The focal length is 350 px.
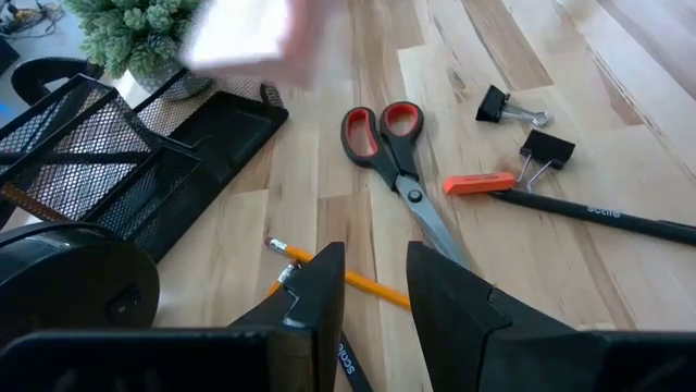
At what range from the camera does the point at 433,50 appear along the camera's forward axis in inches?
14.91

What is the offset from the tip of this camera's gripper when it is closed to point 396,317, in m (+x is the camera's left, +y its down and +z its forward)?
(-0.020, 0.057, 0.117)

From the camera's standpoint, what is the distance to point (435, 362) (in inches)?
3.23

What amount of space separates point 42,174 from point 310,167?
0.197 meters

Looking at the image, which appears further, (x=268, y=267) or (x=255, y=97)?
(x=255, y=97)

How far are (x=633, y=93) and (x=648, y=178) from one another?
0.091m

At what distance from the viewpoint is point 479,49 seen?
1.198 ft

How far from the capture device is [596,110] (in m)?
0.291

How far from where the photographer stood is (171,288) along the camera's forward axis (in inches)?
10.53

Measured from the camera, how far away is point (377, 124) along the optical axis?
12.89 inches

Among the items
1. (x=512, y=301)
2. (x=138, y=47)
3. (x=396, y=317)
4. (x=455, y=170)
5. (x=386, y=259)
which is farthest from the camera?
(x=138, y=47)

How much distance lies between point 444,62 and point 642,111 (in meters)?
0.176

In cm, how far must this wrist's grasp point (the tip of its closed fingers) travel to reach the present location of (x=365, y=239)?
15.3

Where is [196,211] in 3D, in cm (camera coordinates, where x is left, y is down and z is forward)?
(13.1, 1.1, 29.8)

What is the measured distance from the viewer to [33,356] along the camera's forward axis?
0.110 feet

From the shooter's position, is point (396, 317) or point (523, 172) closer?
point (396, 317)

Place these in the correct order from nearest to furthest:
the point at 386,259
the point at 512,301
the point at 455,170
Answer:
the point at 512,301, the point at 386,259, the point at 455,170

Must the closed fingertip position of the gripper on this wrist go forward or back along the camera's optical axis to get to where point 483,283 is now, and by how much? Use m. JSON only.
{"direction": "back", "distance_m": 0.033}

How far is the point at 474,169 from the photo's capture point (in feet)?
0.918

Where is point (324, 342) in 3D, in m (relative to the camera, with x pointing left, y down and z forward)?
(0.005, 0.026, 0.065)

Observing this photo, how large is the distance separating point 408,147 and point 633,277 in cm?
17.4

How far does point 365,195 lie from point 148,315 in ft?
0.582

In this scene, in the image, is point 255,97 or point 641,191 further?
point 255,97

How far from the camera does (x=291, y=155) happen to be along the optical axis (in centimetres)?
32.5

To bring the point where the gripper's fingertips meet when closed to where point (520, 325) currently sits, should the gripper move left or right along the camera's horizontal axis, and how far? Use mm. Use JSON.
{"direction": "right", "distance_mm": 19}

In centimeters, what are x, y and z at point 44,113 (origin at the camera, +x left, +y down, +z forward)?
(23.6, -6.6, 26.9)

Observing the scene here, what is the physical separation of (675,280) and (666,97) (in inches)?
6.48
